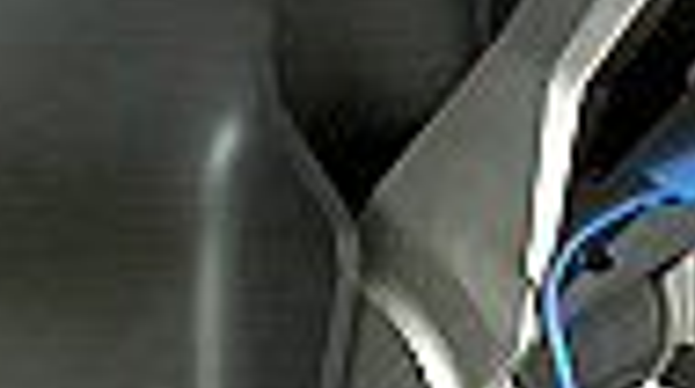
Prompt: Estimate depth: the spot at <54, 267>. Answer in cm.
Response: 20

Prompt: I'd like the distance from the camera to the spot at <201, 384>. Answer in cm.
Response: 25

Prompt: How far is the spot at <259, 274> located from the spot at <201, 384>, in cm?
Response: 5

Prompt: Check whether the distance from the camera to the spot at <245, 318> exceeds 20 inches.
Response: No

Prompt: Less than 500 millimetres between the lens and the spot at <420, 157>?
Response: Yes

